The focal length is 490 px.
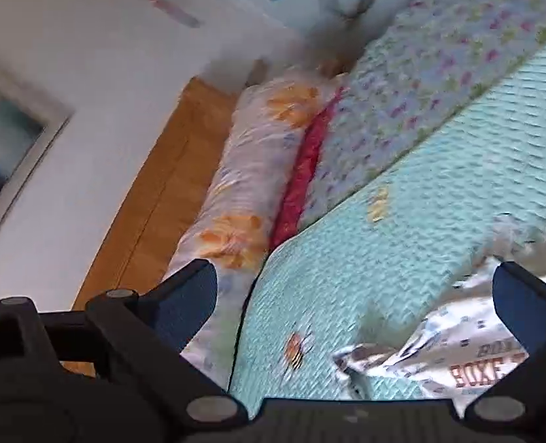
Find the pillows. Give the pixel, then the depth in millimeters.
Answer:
(253, 170), 1553 millimeters

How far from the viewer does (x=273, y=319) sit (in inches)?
49.47

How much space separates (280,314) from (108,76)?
4.762ft

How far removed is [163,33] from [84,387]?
97.72 inches

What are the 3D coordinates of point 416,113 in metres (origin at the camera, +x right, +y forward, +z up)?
(0.322, 1.046, 0.242)

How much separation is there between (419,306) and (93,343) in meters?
0.683

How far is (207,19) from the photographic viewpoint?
2.457 metres

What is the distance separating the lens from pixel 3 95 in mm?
1821

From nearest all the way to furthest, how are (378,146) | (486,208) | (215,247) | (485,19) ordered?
(486,208) → (485,19) → (378,146) → (215,247)

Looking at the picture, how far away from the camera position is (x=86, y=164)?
191.6 centimetres

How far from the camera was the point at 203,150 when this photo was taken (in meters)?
1.992

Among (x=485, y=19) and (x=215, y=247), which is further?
(x=215, y=247)

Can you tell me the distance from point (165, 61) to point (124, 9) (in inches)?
14.95

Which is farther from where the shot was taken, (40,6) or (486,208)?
(40,6)

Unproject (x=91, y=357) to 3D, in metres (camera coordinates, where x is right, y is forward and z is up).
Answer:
(-0.036, 0.090, -0.028)

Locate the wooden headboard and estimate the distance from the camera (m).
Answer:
[155,196], 1.849 m

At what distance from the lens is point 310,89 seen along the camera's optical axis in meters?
1.732

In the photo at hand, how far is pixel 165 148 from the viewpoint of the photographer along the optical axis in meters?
1.941

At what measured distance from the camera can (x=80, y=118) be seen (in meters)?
1.967
